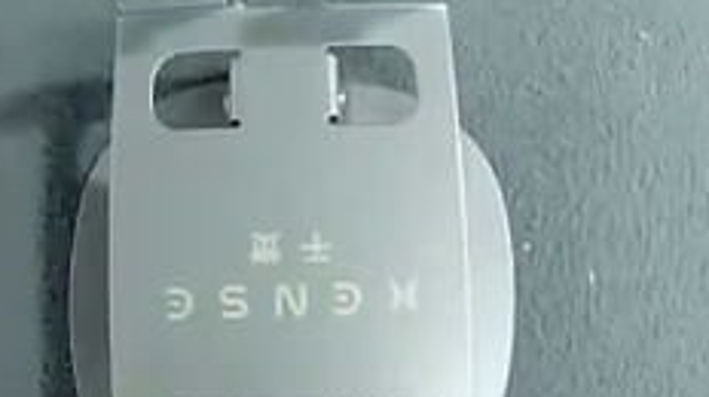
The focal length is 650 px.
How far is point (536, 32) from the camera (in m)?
0.126
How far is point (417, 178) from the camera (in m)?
0.103
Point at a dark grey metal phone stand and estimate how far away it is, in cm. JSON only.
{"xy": [291, 264], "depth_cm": 10.2}
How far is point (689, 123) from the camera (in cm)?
12.5
